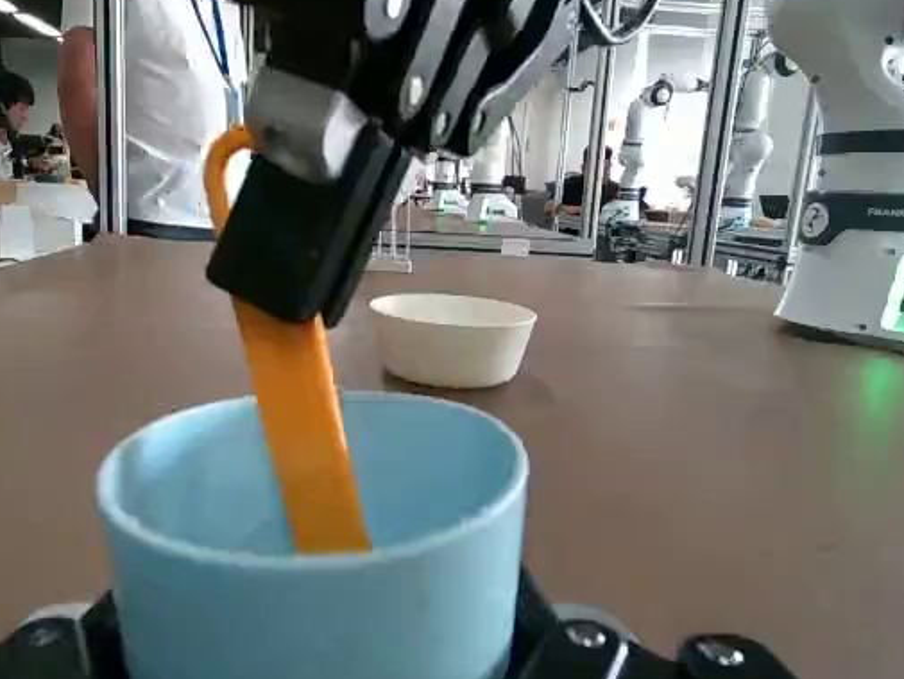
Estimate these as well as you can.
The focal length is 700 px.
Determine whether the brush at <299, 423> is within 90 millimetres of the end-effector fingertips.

yep

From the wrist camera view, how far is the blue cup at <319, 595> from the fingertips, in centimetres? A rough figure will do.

7

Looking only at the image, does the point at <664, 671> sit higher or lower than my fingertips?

lower

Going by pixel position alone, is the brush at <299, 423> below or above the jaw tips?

above

